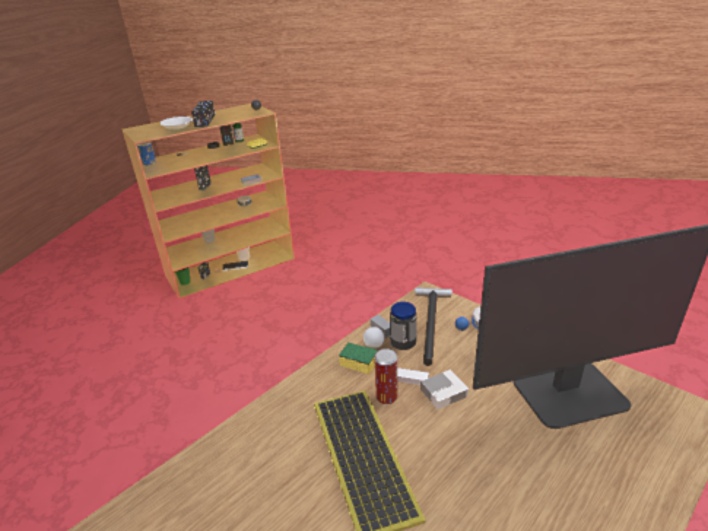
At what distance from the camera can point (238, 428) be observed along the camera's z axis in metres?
1.17

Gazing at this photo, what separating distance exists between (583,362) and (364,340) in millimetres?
536

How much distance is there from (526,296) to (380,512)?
50.3cm

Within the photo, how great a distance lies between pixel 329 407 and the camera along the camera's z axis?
46.82 inches

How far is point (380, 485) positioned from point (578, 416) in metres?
0.48

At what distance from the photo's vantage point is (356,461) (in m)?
1.06

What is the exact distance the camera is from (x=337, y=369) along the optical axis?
1.32 m

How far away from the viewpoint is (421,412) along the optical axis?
3.895ft

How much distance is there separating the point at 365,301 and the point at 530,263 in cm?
183.7

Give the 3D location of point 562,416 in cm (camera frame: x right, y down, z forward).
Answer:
(46.7, 33.9, 114.5)

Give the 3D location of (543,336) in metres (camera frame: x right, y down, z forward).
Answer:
(0.401, 0.151, 1.083)

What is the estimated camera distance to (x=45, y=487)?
184.9 cm

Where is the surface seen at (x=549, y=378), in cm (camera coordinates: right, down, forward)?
(47.7, 27.7, 124.7)

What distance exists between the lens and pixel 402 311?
132.9 centimetres

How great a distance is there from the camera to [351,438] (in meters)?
1.11

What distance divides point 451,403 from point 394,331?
0.796ft

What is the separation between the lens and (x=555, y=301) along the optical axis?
104.0cm

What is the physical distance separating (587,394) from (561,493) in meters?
0.29
